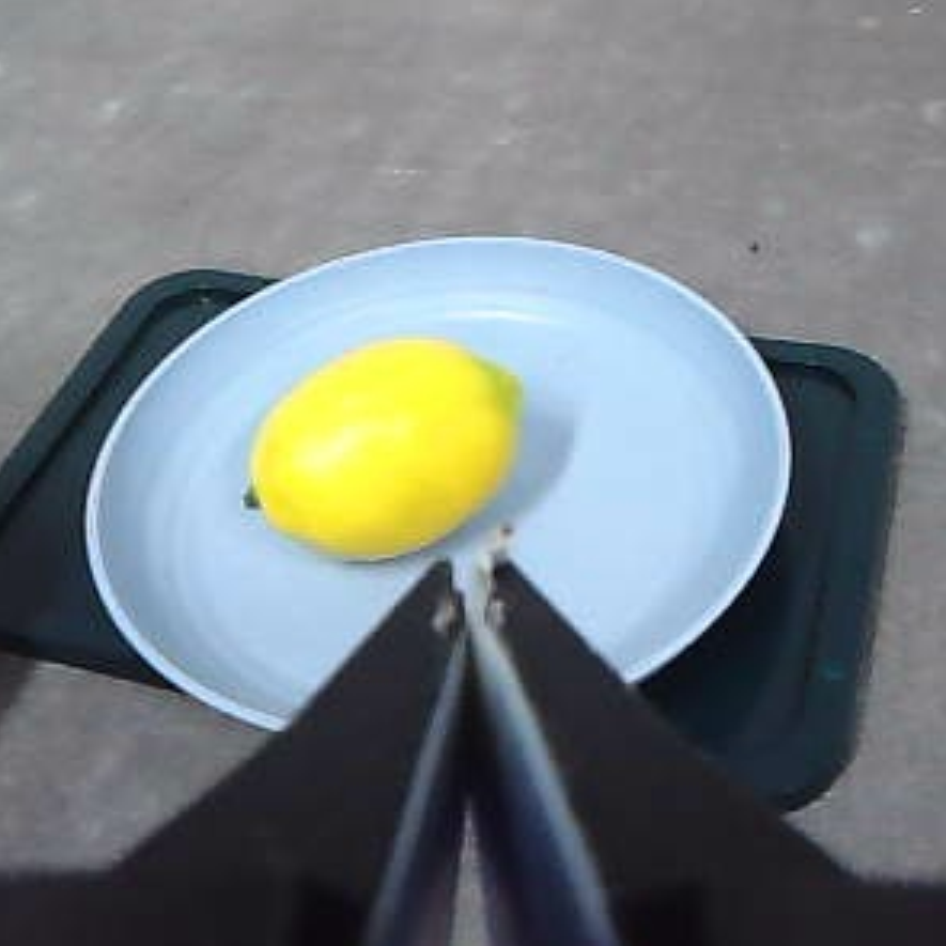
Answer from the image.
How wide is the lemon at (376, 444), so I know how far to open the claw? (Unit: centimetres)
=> 6.3 cm
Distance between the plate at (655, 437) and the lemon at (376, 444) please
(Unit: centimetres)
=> 9.5 cm
